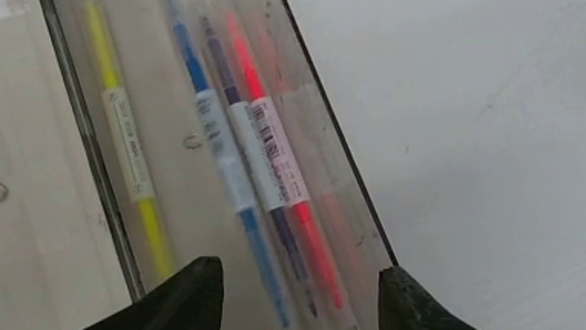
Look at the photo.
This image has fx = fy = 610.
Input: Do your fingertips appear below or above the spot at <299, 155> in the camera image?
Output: The fingertips appear below the spot at <299, 155> in the camera image.
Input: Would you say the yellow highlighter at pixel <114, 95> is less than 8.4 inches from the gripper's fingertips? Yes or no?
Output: yes
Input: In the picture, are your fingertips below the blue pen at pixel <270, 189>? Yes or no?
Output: Yes.
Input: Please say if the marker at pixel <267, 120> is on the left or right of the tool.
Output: In this image, the marker at pixel <267, 120> sits on the gripper's left.
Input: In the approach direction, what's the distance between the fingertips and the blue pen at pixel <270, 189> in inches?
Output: Ignoring sideways offset, the blue pen at pixel <270, 189> is ahead of the fingertips along the gripper's axis by 3.2 inches.
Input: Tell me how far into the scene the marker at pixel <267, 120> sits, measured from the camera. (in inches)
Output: The marker at pixel <267, 120> sits 10.1 inches from the camera.
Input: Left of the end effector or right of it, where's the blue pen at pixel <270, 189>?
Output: The blue pen at pixel <270, 189> is positioned to the gripper's left.
